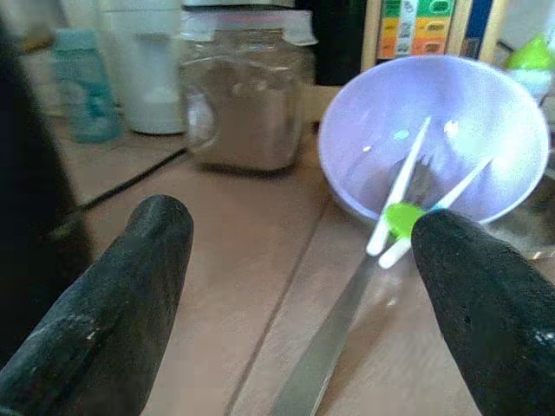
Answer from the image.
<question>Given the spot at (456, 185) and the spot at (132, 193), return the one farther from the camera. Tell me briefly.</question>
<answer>The more distant is the spot at (132, 193).</answer>
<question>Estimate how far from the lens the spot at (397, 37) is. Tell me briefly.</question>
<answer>Somewhere near 367 millimeters.</answer>
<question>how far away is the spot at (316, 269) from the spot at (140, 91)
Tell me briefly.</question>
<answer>340 millimeters or so.</answer>
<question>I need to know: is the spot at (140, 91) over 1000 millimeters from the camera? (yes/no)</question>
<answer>no</answer>
